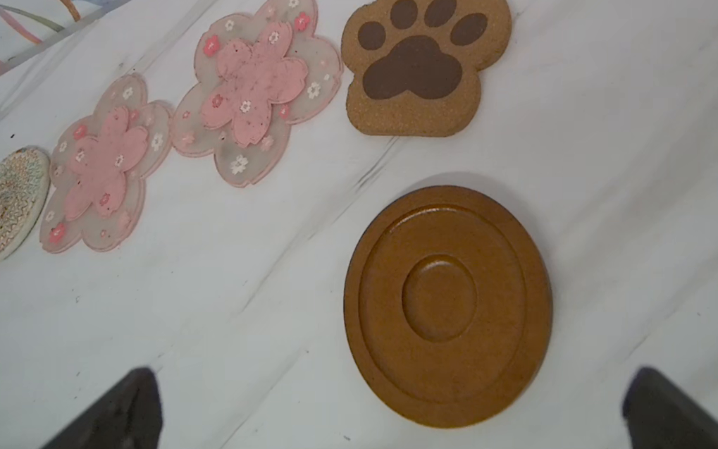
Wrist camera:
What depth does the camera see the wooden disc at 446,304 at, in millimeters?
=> 251mm
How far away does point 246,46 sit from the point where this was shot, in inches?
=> 14.7in
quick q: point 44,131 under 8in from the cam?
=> nope
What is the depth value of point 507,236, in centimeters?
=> 23.7cm
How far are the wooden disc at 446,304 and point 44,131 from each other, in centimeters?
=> 44.5cm
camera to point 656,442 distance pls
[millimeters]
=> 91mm
